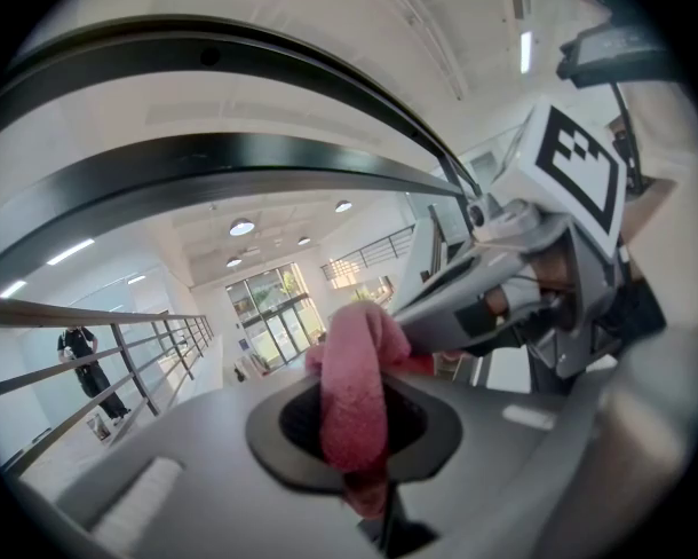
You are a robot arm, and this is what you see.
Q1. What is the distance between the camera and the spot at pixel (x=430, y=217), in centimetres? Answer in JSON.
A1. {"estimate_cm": 435.5}

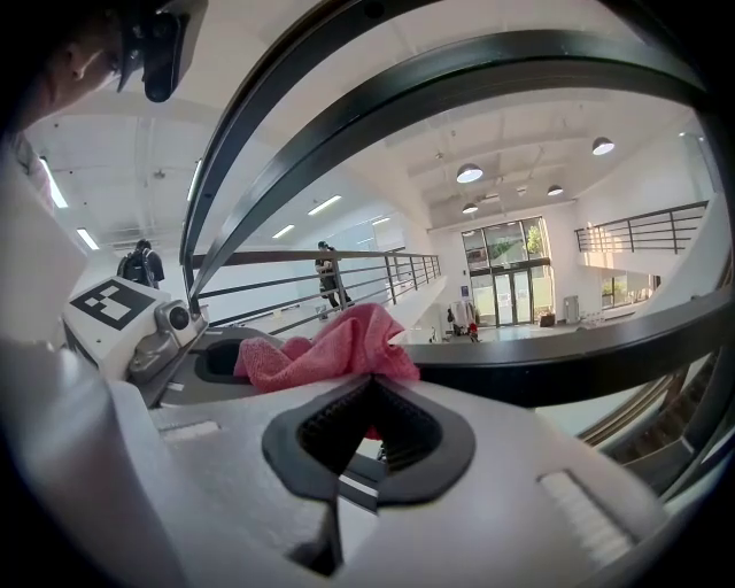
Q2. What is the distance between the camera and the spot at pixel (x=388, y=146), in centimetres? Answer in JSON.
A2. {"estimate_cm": 318.6}

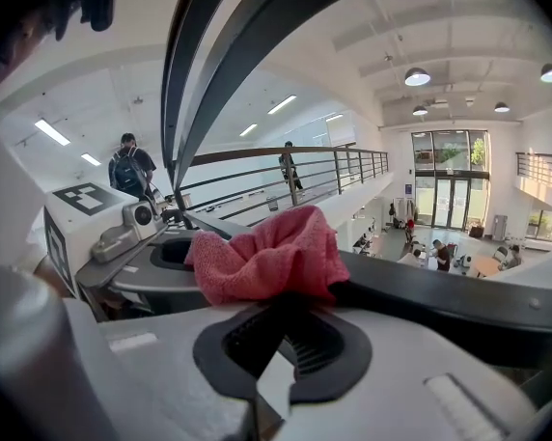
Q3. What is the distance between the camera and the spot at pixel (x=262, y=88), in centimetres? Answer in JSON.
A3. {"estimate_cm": 364.8}

